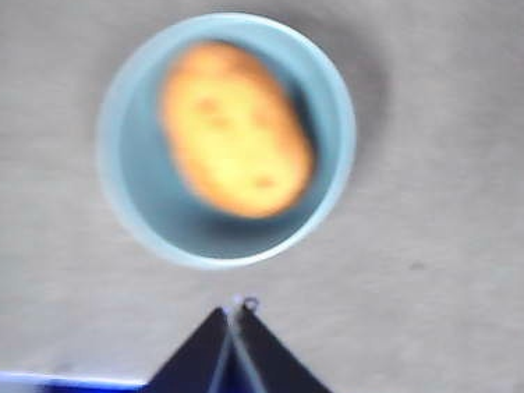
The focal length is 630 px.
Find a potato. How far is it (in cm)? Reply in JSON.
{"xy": [236, 128], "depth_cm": 29.6}
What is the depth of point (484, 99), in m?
0.332
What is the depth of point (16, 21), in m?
0.392
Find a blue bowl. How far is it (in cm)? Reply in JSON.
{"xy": [135, 167], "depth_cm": 32.4}
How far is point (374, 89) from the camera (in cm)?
34.4
